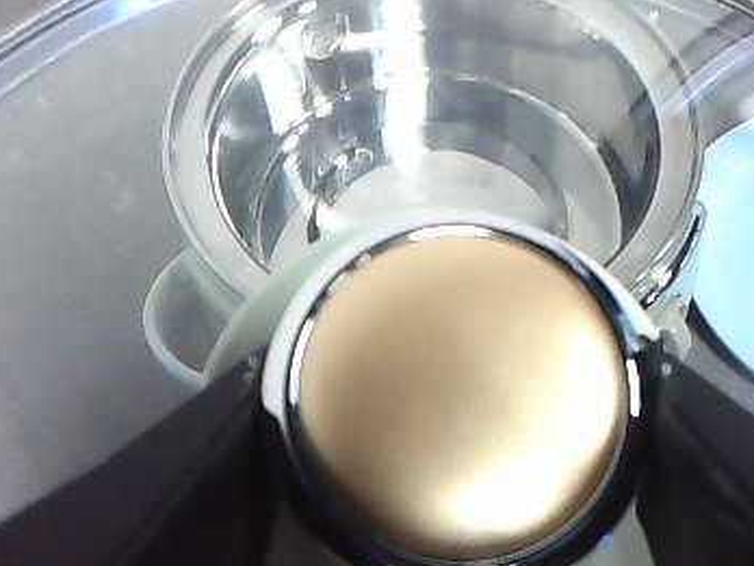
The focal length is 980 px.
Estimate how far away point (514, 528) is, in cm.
10.0
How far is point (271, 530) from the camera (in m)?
0.117
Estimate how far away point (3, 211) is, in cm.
57.0
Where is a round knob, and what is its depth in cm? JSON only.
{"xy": [462, 397], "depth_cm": 10.5}
